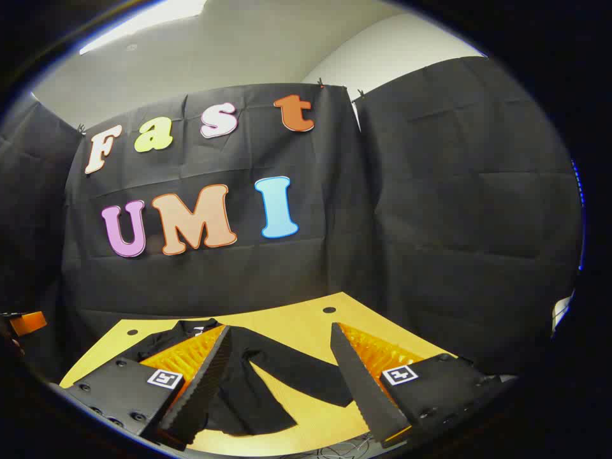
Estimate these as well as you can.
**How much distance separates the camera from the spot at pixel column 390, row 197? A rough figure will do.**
About 102 cm.

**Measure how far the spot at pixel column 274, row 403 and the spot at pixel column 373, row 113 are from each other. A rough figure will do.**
About 142 cm.

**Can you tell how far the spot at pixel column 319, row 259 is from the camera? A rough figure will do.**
96 cm, roughly.

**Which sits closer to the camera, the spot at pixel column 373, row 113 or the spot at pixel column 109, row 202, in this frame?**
That would be the spot at pixel column 109, row 202.

